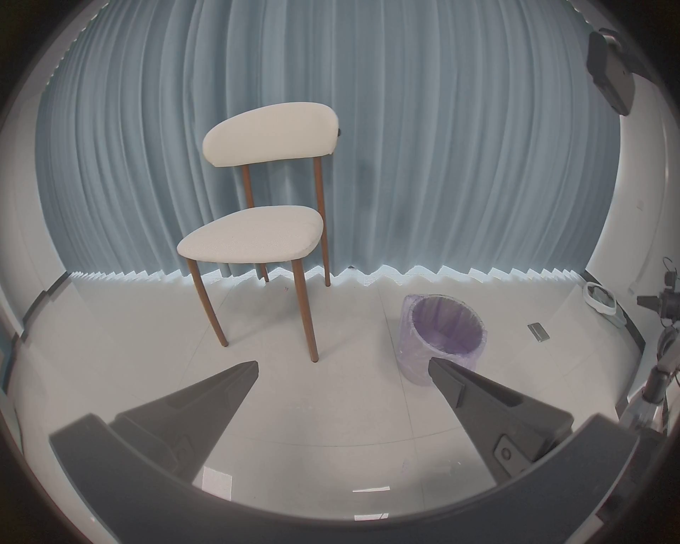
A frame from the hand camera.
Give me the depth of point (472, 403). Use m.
0.056m

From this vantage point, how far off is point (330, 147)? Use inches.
19.6in

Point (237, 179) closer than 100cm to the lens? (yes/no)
yes

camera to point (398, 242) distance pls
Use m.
0.937m

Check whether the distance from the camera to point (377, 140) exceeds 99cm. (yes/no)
no

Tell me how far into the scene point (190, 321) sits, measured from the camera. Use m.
0.725m

